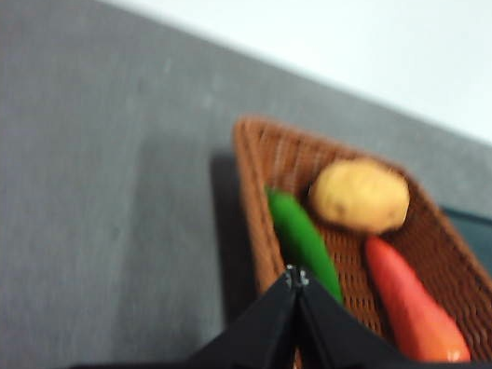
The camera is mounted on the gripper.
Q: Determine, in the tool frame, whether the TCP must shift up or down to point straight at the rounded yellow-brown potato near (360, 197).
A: down
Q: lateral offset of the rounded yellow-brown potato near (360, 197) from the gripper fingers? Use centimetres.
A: 5.2 cm right
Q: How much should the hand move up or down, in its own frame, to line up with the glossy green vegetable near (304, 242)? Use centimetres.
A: 6.1 cm down
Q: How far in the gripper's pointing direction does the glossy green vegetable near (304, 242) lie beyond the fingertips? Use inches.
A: 5.9 in
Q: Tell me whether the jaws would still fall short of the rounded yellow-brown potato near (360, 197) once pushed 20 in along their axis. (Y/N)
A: N
